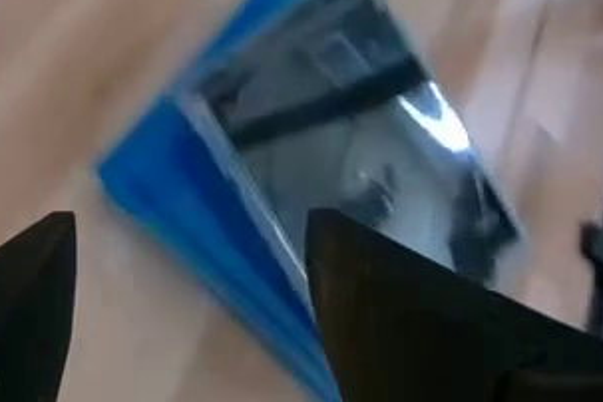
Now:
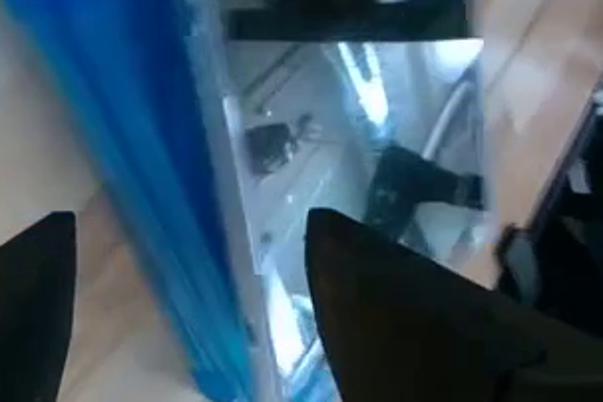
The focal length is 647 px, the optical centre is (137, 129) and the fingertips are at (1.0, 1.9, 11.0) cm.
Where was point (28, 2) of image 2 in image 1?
[135, 202]
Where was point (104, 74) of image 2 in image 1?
[193, 231]
